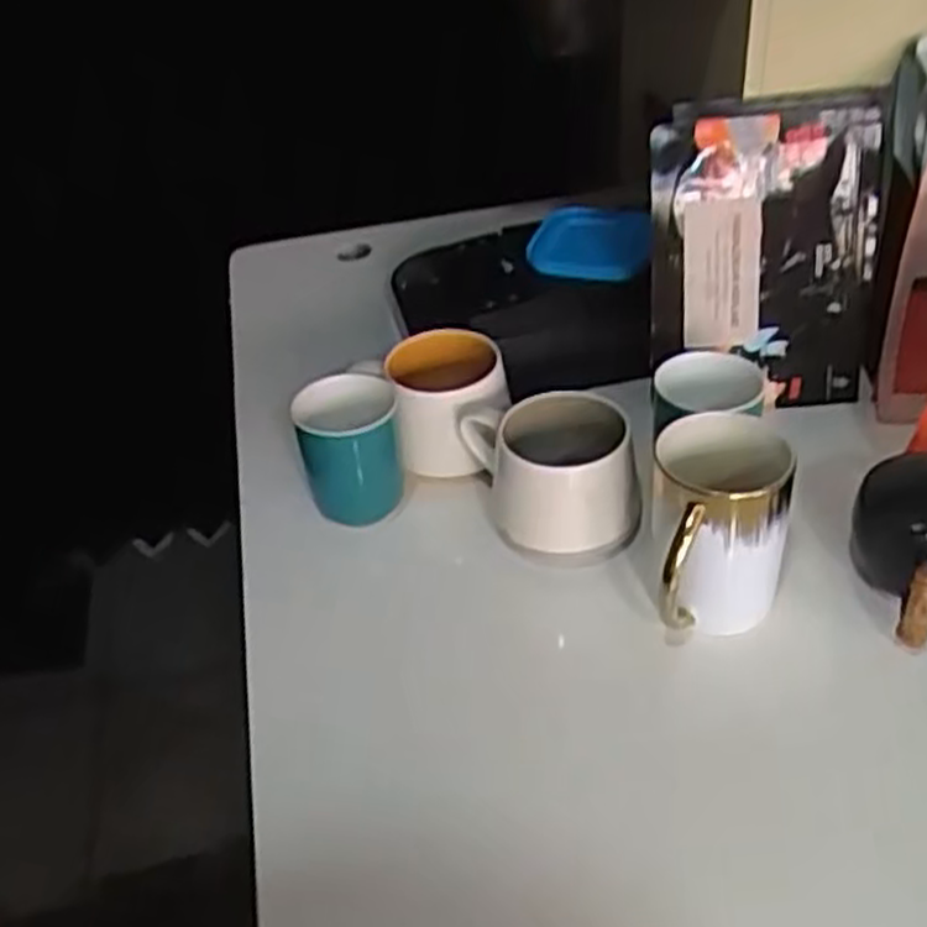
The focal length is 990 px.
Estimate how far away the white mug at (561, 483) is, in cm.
60.7
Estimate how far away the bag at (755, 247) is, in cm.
67.6
